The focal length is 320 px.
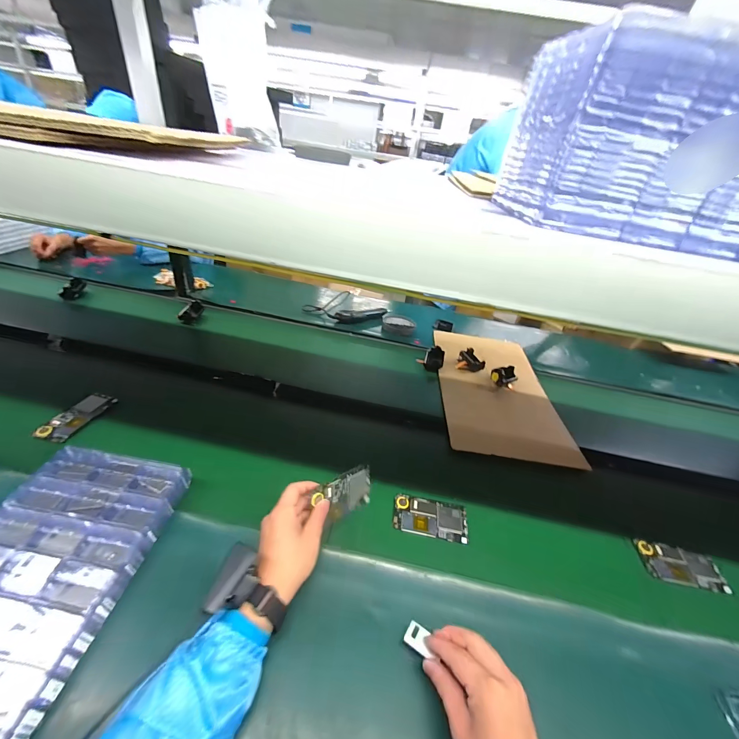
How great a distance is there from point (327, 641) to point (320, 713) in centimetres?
6.1

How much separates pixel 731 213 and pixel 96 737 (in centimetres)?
64.4

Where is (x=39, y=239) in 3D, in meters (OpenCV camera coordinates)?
(-1.138, -0.450, 1.102)

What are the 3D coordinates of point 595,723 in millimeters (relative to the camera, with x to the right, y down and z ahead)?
(267, 418, 377)

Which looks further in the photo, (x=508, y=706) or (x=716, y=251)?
(x=508, y=706)

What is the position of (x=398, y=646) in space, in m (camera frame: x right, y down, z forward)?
(0.036, 0.343, 0.396)

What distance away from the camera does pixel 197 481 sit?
0.527 meters

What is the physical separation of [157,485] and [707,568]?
0.902 m

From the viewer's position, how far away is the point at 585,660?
1.333 feet

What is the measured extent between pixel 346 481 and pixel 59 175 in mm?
824

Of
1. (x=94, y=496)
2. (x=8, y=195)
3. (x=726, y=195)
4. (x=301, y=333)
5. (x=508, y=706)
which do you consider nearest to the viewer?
(x=726, y=195)

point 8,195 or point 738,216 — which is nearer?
point 738,216

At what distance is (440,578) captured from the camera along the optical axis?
1.500 ft

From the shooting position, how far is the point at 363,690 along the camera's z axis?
0.365 m

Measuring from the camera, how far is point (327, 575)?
1.439 feet

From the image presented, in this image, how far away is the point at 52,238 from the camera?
44.31 inches

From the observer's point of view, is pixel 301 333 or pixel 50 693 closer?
pixel 50 693

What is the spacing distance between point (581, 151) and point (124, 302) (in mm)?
1177

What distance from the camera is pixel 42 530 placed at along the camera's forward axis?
0.427 m

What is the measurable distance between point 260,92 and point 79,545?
802 millimetres

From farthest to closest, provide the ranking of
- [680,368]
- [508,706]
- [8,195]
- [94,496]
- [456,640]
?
[680,368], [8,195], [94,496], [456,640], [508,706]

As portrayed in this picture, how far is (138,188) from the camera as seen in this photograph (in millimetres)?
824

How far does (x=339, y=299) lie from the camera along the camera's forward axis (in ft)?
3.938
